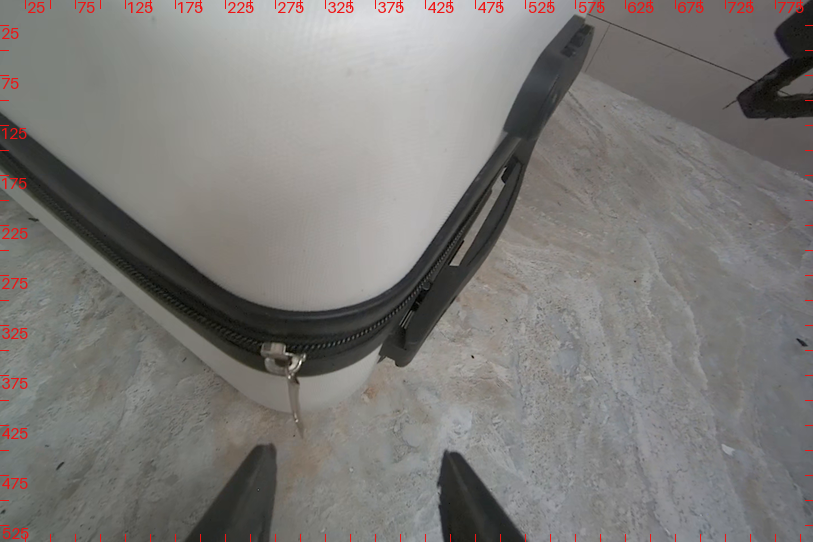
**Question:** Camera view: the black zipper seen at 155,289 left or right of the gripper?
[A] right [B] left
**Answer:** [B]

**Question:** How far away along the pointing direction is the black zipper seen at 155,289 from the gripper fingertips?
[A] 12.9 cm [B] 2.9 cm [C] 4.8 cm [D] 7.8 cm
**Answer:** [C]

